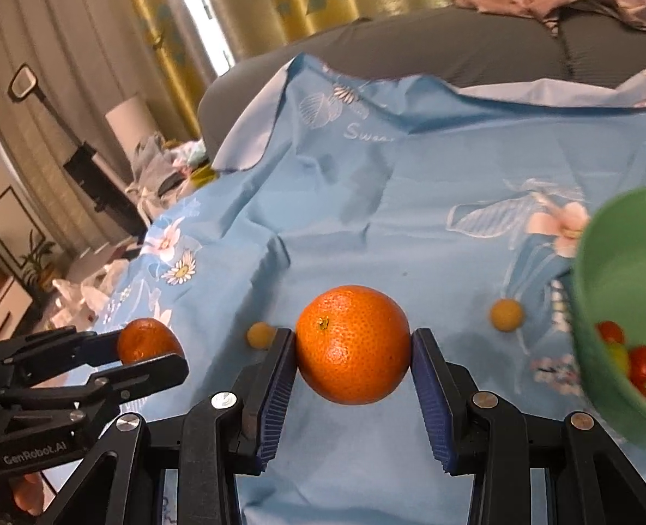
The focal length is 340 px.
The orange at (352, 345): less than 16 cm from camera? True or false? -> true
What's the range from the camera to point (187, 462)? -> approximately 5.8 cm
State how much farther from the camera point (152, 227) is than the green bowl at (629, 225). -> approximately 40.0 cm
Report the depth value at point (580, 142). -> approximately 34.2 cm
how much further back is point (95, 143) compared to point (140, 502) -> approximately 121.3 cm
How far from the camera would you say point (526, 164) is? -> approximately 35.2 cm
Estimate the distance from the camera to point (243, 98). -> approximately 61.6 cm
